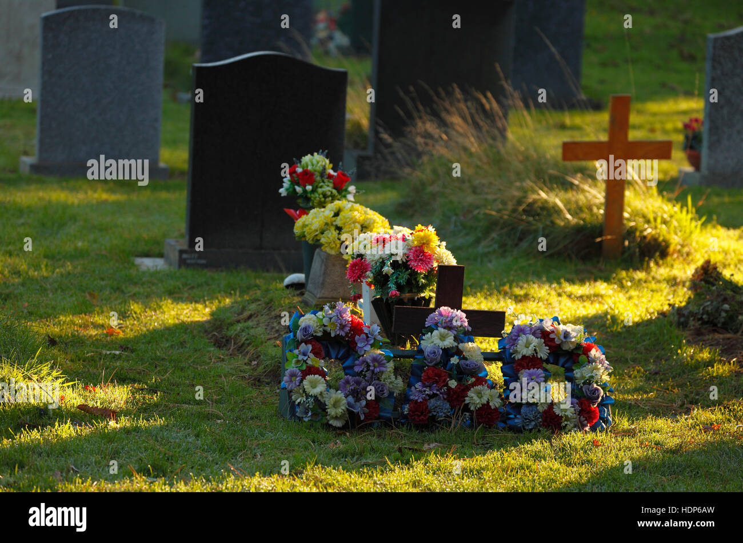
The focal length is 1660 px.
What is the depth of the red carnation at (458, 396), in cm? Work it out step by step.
Edges: (457, 383), (457, 409)
Physical size: about 12.5 cm
Apparent size = 409 - 383 = 26 px
Depth = focal length * physical size / apparent size = 1660 * 12.5 / 26 = 798.1 cm
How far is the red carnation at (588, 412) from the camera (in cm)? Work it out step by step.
Edges: (585, 398), (585, 429)
Physical size: about 15.3 cm
Apparent size = 429 - 398 = 31 px
Depth = focal length * physical size / apparent size = 1660 * 15.3 / 31 = 819.3 cm
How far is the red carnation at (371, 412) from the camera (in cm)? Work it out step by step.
Edges: (371, 399), (371, 420)
Physical size: about 10.0 cm
Apparent size = 420 - 399 = 21 px
Depth = focal length * physical size / apparent size = 1660 * 10.0 / 21 = 790.5 cm
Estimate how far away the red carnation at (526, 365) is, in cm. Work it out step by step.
Edges: (513, 365), (542, 361)
Physical size: about 14.1 cm
Apparent size = sqrt((542 - 513)^2 + (365 - 361)^2) = 29 px
Depth = focal length * physical size / apparent size = 1660 * 14.1 / 29 = 807.1 cm
